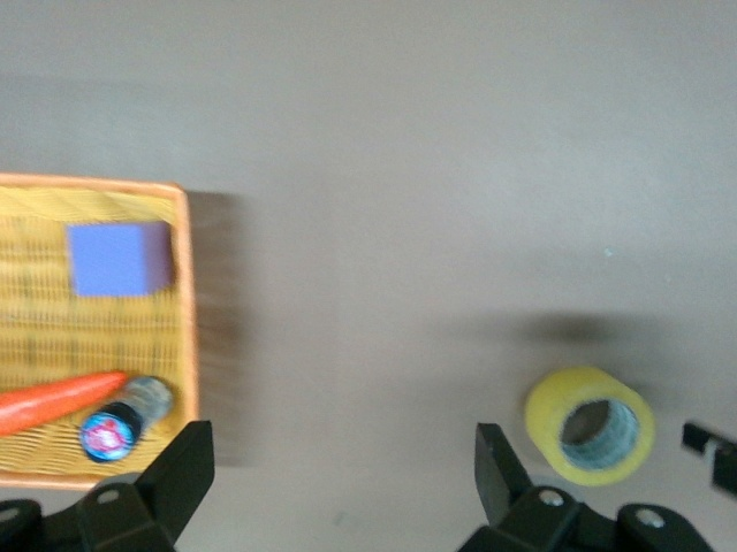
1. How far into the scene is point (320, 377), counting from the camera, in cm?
46.6 cm
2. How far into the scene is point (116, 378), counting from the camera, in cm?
43.6 cm
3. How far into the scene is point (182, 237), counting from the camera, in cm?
37.5 cm
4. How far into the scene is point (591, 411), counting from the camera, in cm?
47.5 cm
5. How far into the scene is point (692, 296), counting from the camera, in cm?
46.3 cm
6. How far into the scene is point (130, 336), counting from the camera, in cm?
44.7 cm
